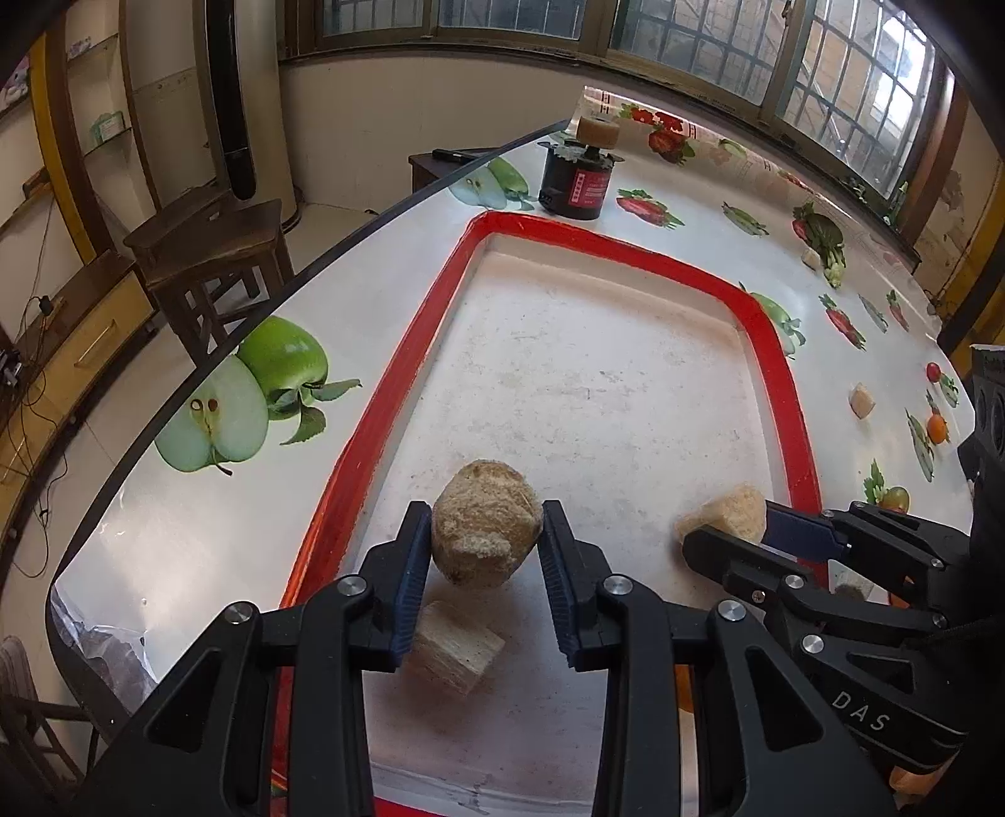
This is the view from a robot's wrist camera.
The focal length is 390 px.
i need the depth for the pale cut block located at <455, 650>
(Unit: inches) Roughly 4 inches.
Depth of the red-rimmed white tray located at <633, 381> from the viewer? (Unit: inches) Roughly 8 inches.
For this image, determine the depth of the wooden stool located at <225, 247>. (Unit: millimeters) Roughly 710 millimeters.
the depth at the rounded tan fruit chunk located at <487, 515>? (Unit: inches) Roughly 4 inches.
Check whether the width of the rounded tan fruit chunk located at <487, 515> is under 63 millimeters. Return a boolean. True
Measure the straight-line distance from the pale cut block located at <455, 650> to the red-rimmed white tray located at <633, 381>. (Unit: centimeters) Roughly 15 centimeters.
